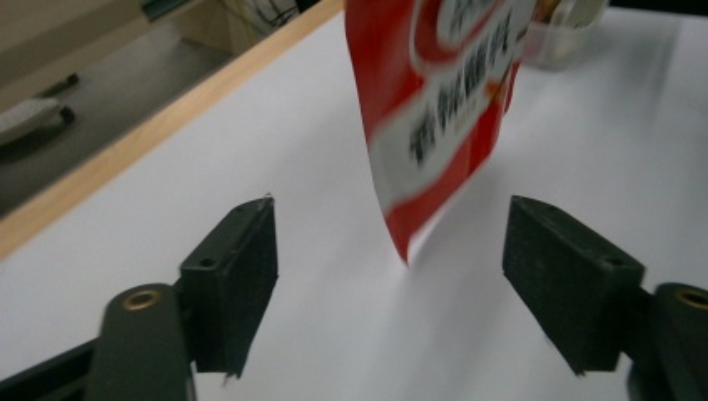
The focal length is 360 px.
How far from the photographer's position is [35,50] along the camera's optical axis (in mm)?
1068

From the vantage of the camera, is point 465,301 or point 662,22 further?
point 662,22

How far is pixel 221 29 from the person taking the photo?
166.4 cm

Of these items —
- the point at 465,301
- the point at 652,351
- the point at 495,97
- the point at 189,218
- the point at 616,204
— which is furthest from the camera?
the point at 189,218

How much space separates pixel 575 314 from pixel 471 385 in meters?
0.17

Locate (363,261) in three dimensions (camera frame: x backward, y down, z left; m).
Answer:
(-0.276, 0.046, -0.007)

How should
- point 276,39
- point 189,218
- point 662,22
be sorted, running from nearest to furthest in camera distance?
1. point 189,218
2. point 662,22
3. point 276,39

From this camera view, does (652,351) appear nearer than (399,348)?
Yes

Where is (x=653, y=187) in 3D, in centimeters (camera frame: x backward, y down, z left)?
(-28.1, -1.0, -23.4)

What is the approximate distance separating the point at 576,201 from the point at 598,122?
104 millimetres

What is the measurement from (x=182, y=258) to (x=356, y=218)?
0.484 feet

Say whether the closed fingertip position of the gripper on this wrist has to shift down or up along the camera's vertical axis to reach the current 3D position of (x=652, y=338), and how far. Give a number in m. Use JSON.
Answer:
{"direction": "down", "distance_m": 0.016}

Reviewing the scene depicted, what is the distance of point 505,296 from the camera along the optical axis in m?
0.24

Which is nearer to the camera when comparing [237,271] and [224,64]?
[237,271]

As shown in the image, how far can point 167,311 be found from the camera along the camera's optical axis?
0.06m

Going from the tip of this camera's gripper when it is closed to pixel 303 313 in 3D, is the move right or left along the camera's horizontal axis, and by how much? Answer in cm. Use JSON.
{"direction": "left", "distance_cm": 4.6}

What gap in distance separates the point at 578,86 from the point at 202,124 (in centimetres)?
40.8

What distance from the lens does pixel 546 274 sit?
8.5cm

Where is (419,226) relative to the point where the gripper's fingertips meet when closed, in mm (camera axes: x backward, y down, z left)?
(-107, 8, -30)

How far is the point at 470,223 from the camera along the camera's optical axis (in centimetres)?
28.4

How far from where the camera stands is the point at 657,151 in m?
0.30

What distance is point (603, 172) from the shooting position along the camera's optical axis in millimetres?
296

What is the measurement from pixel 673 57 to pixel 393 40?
0.42 metres

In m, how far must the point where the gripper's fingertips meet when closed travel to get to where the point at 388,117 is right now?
0.06

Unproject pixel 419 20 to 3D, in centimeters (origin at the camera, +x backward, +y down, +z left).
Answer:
(-13.7, -6.8, -2.5)

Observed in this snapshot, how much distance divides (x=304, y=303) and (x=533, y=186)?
20.6 cm

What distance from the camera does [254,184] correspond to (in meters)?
0.34
